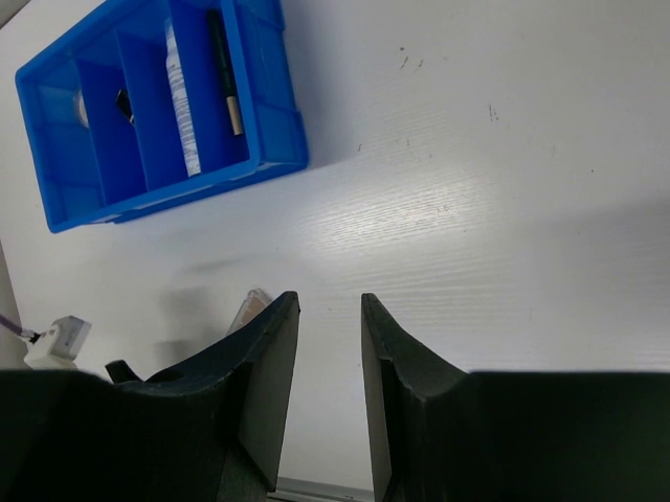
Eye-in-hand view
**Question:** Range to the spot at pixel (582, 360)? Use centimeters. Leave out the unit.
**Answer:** 31.0

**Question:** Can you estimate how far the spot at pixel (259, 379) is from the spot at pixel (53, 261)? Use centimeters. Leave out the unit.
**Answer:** 73.9

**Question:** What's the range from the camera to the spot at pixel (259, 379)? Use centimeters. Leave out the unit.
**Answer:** 8.3

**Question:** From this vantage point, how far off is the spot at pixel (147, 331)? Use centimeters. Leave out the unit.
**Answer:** 56.7

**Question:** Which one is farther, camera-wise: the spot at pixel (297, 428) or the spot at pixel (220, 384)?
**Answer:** spot at pixel (297, 428)

